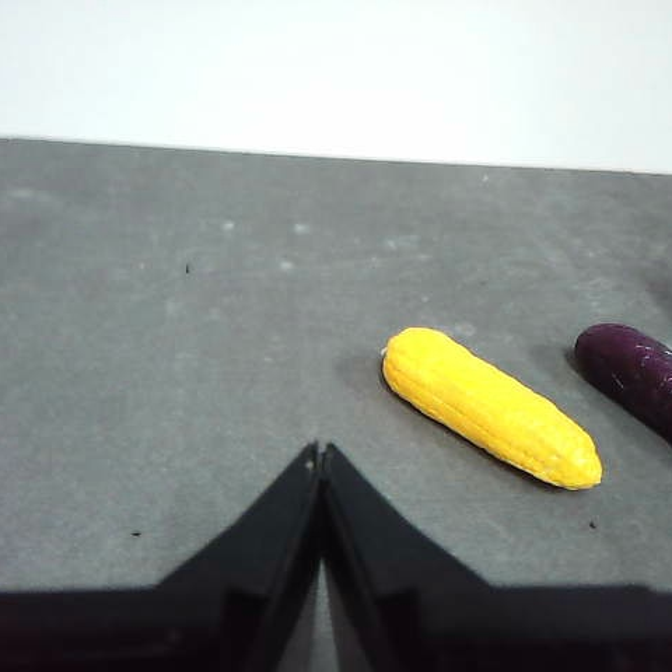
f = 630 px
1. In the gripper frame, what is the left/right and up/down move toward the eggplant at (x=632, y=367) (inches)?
Right 7.4 inches / down 3.2 inches
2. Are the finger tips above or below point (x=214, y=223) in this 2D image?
Below
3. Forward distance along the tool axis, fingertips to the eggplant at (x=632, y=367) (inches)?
9.4 inches
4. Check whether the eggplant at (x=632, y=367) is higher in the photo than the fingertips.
Yes
